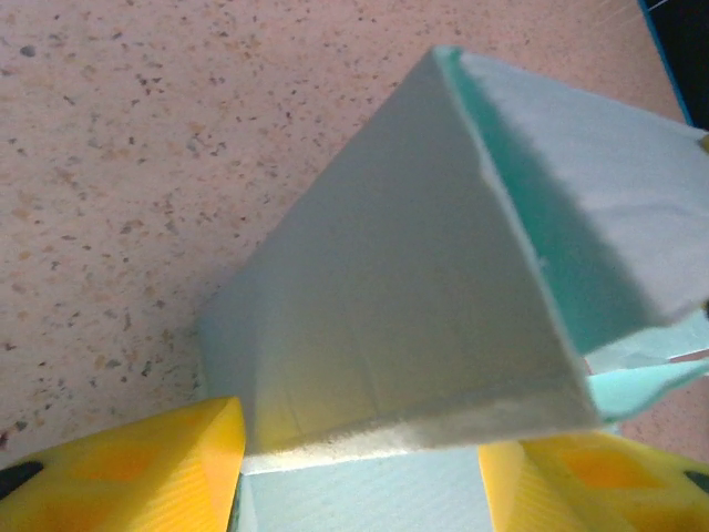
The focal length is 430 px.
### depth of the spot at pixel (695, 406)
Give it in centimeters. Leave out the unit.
33.9

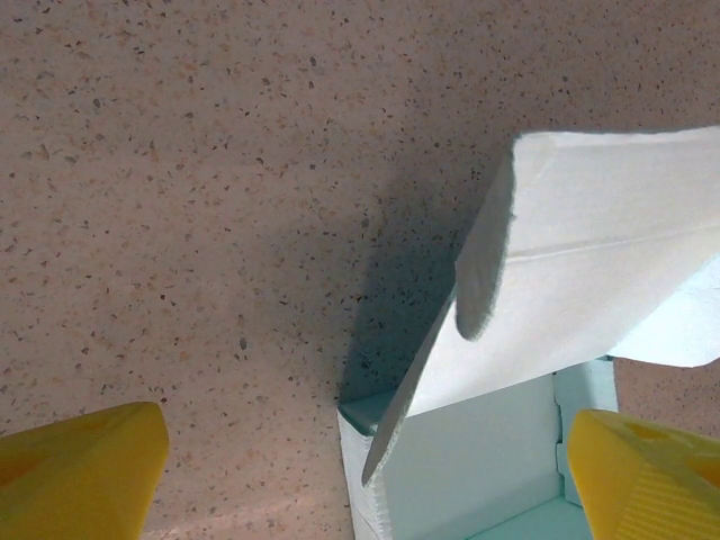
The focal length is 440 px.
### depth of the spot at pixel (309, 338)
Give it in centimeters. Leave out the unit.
21.8

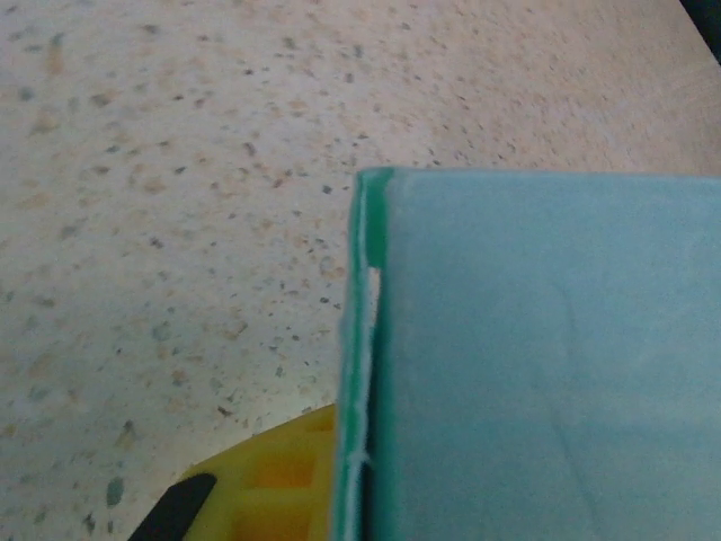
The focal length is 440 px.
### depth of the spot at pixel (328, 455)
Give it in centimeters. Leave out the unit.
6.9

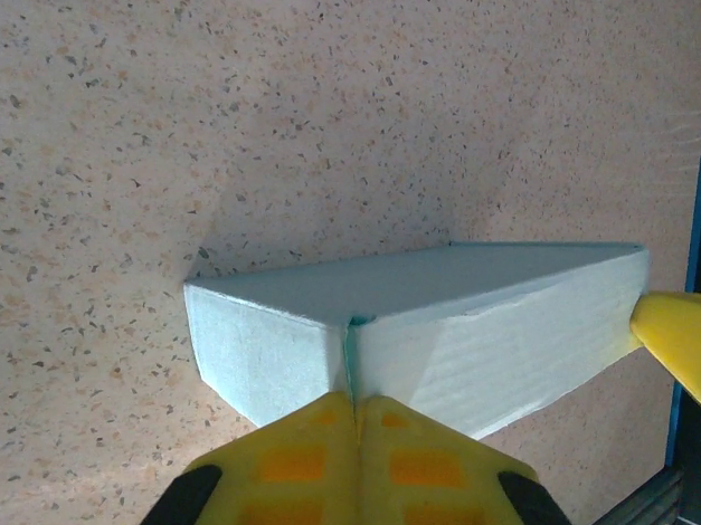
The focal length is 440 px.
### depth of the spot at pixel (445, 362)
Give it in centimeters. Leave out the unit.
10.7

